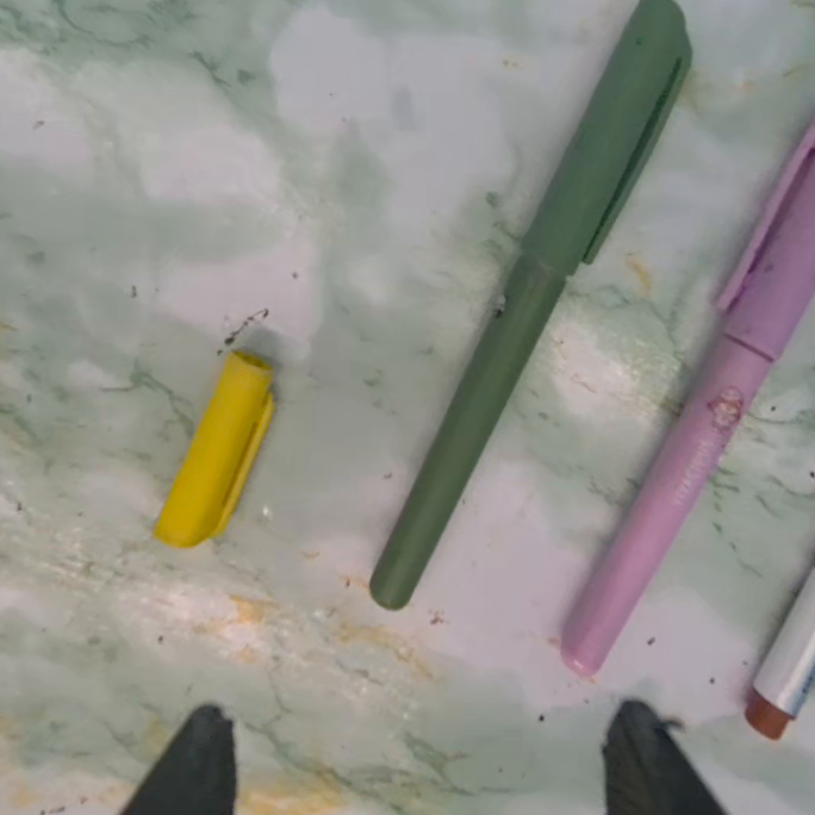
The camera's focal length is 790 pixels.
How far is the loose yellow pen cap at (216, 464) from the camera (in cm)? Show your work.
Real size ≈ 4.4 cm
Edge pixels: (182, 547), (263, 355)
Size in pixels = √((263 - 182)² + (547 - 355)²) = 208 px
Distance = focal length · real size / size in pixels = 790 · 4.4 / 208 = 16.7 cm
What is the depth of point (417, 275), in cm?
18.0
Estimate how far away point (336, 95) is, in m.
0.176
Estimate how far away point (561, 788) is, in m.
0.193
